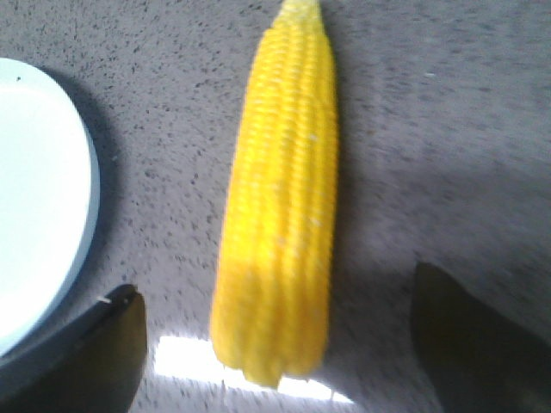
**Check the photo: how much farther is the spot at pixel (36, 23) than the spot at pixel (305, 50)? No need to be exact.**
The depth gap between the spot at pixel (305, 50) and the farther spot at pixel (36, 23) is 0.10m.

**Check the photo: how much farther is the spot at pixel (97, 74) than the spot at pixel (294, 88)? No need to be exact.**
The depth gap between the spot at pixel (294, 88) and the farther spot at pixel (97, 74) is 0.08m.

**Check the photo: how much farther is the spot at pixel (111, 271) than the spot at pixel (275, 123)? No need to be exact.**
The depth gap between the spot at pixel (275, 123) and the farther spot at pixel (111, 271) is 0.05m.

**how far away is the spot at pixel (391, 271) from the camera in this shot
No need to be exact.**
In camera coordinates, the spot at pixel (391, 271) has a depth of 0.20m.

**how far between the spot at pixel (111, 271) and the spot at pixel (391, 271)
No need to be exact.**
The spot at pixel (111, 271) and the spot at pixel (391, 271) sit about 0.15m from each other.

